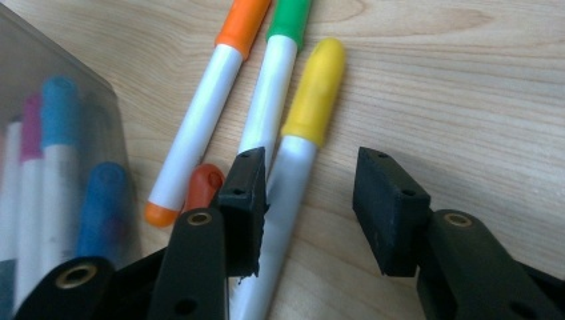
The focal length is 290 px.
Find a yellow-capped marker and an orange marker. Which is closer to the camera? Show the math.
Yellow-capped marker: at (319, 87), depth: about 11.7 cm
Orange marker: at (236, 36), depth: about 13.9 cm
Comparison: 11.7 < 13.9
Closer to the camera: yellow-capped marker
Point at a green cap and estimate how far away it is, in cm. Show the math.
Pixel: (283, 20)
Endpoints: (273, 17), (305, 24)
Span in pixels = sqrt((305 - 273)^2 + (24 - 17)^2) = 33 px
True span: about 1.5 cm
Depth = focal length * true span / span in pixels = 290 * 1.5 / 33 = 13.2 cm
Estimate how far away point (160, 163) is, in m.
0.151
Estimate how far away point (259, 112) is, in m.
0.123
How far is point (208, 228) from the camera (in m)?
0.066
